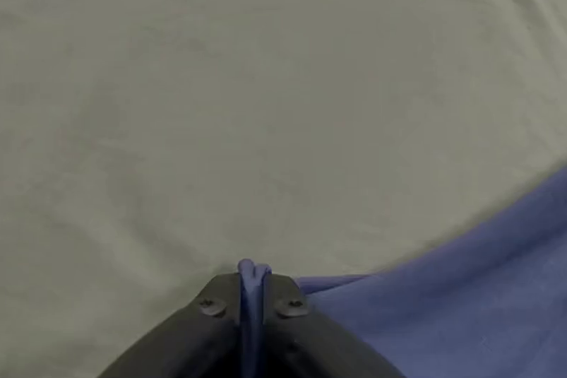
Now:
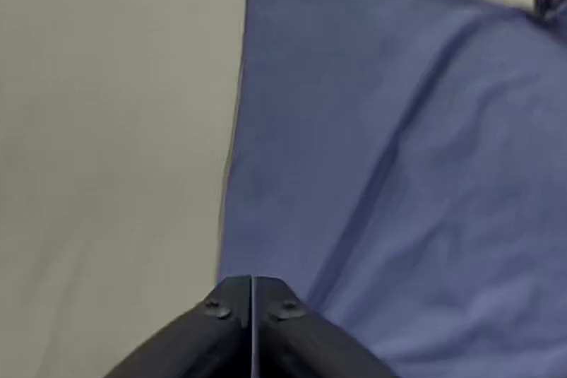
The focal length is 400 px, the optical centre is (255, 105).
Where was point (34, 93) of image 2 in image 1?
[137, 1]
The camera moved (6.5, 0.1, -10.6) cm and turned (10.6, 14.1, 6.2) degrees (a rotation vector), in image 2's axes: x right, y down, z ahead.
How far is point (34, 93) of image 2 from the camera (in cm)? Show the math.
Same point in image 1: (137, 1)
Lens distortion: too large to triangulate
Depth by eye: about 25.8 cm
